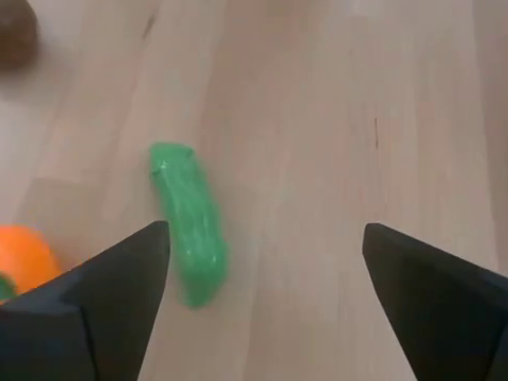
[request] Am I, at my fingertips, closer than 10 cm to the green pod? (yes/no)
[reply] yes
